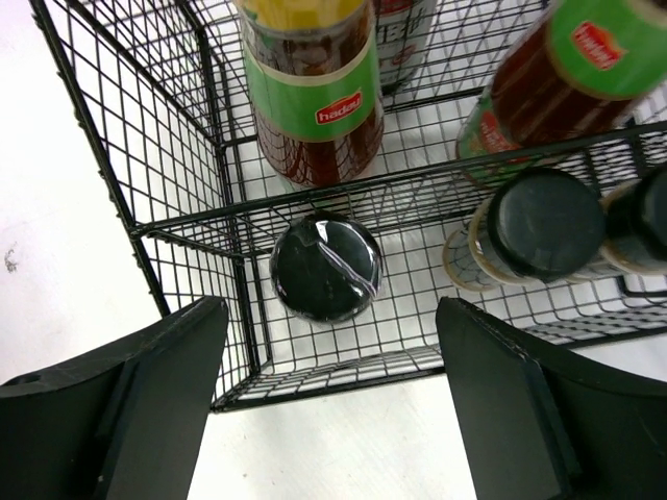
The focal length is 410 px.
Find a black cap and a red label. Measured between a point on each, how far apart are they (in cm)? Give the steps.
Black cap: pixel (325, 259), depth ≈ 14.6 cm
Red label: pixel (596, 42), depth ≈ 11.2 cm
Gap across the image ≈ 9.7 cm
Depth gap = 14.6 − 11.2 = 3.4 cm
Straight-line distance = √(gap across the image² + depth gap²) = √(9.7² + 3.4²) = 10.3 cm
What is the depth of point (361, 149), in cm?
14.6
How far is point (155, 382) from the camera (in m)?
0.094
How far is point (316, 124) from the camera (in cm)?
12.0
